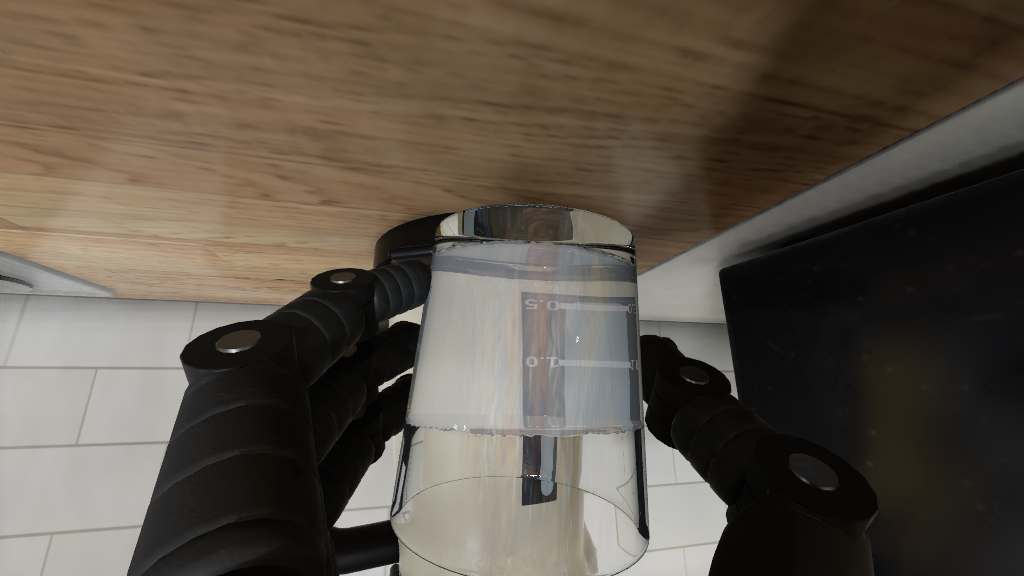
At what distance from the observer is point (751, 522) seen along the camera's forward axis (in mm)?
70

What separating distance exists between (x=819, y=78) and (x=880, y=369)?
15.8cm

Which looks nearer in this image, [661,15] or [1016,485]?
[661,15]

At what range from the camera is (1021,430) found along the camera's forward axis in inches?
6.08

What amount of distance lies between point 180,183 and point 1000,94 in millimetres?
350

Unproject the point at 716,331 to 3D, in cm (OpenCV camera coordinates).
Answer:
(32.7, 6.9, 60.8)

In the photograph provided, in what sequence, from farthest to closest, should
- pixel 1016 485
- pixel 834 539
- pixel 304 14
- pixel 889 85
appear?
pixel 1016 485 > pixel 889 85 > pixel 304 14 > pixel 834 539

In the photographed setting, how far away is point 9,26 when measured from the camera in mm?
109

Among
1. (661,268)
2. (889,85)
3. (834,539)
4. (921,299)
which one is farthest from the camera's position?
(661,268)

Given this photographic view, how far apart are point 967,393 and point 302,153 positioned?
314 mm

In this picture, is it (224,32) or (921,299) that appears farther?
(921,299)

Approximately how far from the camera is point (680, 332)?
0.59 m

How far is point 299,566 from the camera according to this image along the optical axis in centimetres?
4.1

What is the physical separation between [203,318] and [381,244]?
1.081ft

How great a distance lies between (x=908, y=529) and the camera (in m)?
0.18

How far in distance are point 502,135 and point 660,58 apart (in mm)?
64

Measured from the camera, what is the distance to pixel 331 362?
0.09 metres

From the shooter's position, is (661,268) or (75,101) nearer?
(75,101)

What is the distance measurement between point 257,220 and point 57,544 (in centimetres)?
41.1

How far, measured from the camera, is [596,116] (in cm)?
14.7

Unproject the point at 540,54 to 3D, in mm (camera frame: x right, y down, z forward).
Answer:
(9, -74, 120)

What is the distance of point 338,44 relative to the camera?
0.380 feet

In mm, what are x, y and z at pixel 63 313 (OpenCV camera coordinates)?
(-475, 27, 403)
